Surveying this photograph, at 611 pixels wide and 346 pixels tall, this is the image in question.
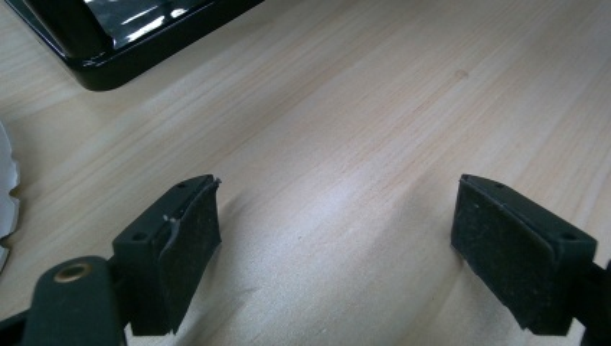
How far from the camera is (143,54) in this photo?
0.435 ft

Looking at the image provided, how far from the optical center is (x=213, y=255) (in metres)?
0.10

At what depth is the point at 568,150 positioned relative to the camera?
120 mm

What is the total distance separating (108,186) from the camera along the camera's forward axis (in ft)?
0.37

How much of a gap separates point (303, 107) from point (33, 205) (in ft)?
0.34

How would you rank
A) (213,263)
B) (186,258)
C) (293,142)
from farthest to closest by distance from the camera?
(293,142), (213,263), (186,258)

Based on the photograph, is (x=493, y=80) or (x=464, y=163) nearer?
(x=464, y=163)

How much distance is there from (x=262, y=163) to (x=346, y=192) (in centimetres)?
3.3

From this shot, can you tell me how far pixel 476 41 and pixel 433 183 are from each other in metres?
0.09

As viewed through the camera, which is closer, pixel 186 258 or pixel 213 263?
pixel 186 258

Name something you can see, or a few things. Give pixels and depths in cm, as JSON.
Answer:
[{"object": "black shelf", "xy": [107, 49], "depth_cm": 12.5}]

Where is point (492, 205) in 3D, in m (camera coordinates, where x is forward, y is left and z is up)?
(0.072, -0.043, -0.007)

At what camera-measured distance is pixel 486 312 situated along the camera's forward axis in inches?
3.65

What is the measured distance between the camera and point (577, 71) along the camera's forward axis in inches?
5.55

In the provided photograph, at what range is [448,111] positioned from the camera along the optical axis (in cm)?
12.9

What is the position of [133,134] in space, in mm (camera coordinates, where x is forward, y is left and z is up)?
(123, 68, 15)

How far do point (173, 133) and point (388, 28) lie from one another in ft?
0.37

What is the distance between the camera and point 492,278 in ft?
0.24
